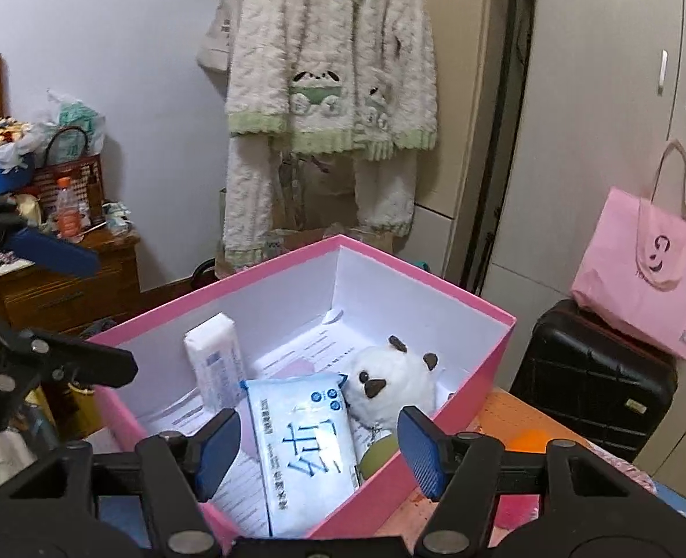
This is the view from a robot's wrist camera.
Which one's further back, the wipes pack at x=305, y=457 or the black suitcase at x=591, y=382?
=> It's the black suitcase.
checking depth order, point x=94, y=187 or point x=186, y=415 nearer the camera?
=> Point x=186, y=415 is closer to the camera.
How far would I have to move to get from the wipes pack at x=305, y=457 to the black suitcase at x=591, y=382 in a straight line, in mm?
=> Close to 730 millimeters.
Say whether point x=452, y=64 sits closer to the lens than point x=298, y=214 does.
=> yes
How far back from the lens is point x=537, y=283, in mm?
=> Maybe 1027 millimeters.
Measure how far point x=298, y=214 and point x=598, y=261 are from each other. (in mm)
=> That's roughly 1088 millimeters.
